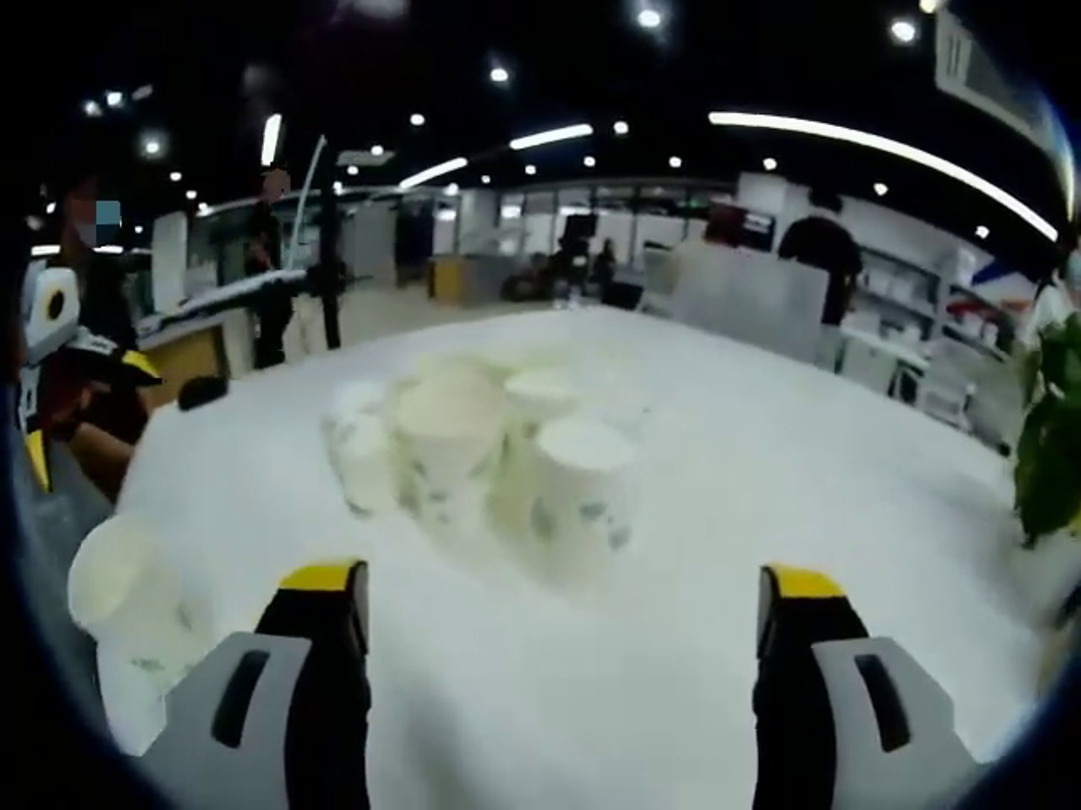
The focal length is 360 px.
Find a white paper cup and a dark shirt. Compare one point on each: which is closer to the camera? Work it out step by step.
White paper cup: at (583, 493), depth ≈ 15.9 cm
Dark shirt: at (816, 243), depth ≈ 146.8 cm
Compare the depths: 15.9 < 146.8
Closer to the camera: white paper cup
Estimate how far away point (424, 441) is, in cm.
17.8
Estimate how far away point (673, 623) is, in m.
0.163
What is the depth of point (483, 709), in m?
0.114
